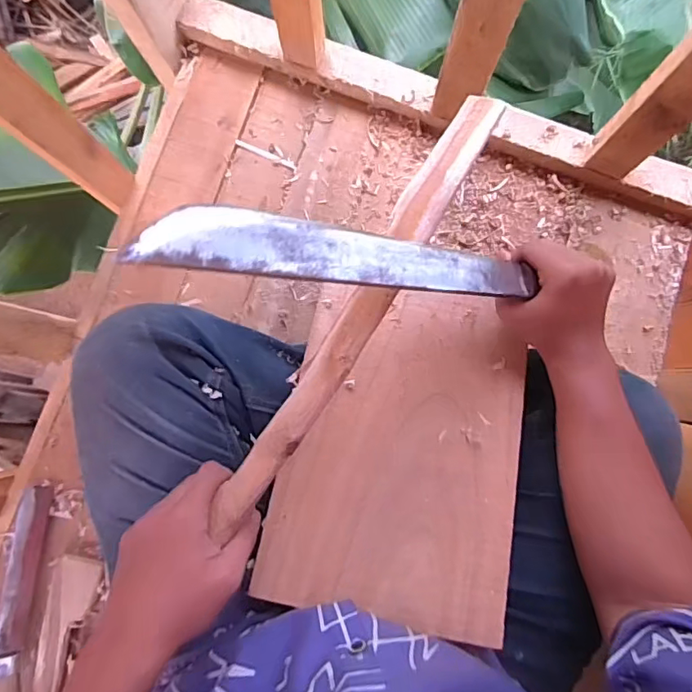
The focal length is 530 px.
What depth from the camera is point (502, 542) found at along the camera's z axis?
1.490ft

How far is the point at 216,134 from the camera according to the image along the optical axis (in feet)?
2.223

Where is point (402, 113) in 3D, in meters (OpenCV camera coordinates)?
(0.074, -0.303, 0.664)

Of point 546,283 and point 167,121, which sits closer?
point 546,283

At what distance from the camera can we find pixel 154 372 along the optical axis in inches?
17.25

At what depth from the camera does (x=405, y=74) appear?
641 millimetres

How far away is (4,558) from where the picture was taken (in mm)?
662

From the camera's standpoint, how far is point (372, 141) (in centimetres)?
67.5

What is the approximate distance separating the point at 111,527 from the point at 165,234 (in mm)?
296

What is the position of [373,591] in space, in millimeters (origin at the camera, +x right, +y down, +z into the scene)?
(23, 195, 441)

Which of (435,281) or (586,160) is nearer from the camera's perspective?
(435,281)

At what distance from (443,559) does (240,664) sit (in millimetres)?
170

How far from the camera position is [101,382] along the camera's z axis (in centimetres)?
43.6

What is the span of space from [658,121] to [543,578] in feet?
1.494

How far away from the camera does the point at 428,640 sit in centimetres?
40.8

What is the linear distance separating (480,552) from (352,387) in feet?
0.568

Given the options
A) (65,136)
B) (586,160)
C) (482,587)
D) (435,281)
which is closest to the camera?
(435,281)

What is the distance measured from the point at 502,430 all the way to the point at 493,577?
0.119 meters

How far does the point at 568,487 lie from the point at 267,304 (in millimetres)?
403

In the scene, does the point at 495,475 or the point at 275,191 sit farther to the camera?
the point at 275,191

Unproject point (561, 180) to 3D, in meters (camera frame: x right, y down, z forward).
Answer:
(0.283, -0.217, 0.669)

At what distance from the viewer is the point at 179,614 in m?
0.365

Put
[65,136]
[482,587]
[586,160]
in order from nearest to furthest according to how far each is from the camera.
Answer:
[482,587] → [65,136] → [586,160]
